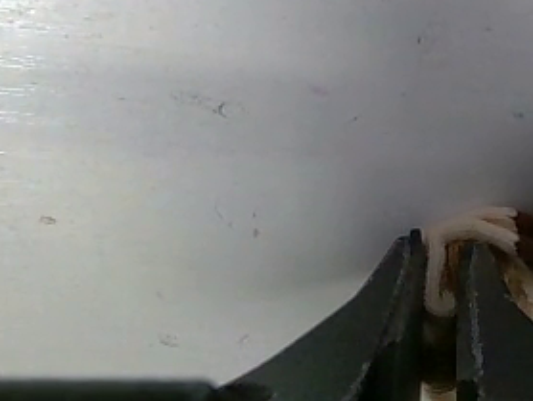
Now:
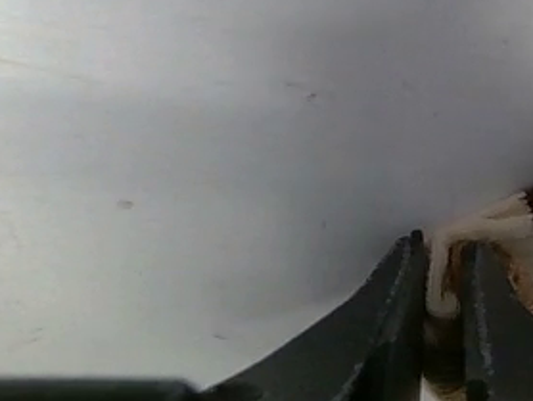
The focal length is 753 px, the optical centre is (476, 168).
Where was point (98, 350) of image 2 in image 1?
[48, 363]
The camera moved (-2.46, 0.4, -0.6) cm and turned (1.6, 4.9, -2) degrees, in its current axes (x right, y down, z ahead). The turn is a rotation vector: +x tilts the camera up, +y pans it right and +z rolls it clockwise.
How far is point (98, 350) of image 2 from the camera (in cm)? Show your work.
In image 1: (48, 363)
Lens distortion: too large to triangulate
Depth by eye ≈ 14.1 cm
